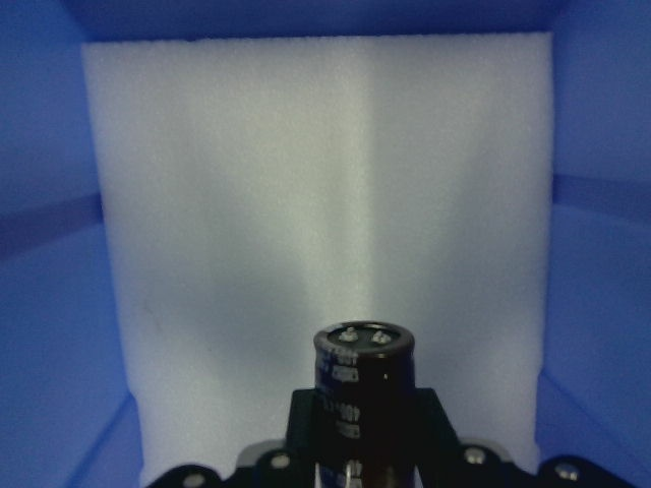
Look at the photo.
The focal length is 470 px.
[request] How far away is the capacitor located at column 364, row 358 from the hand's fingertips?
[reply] 4.2 cm
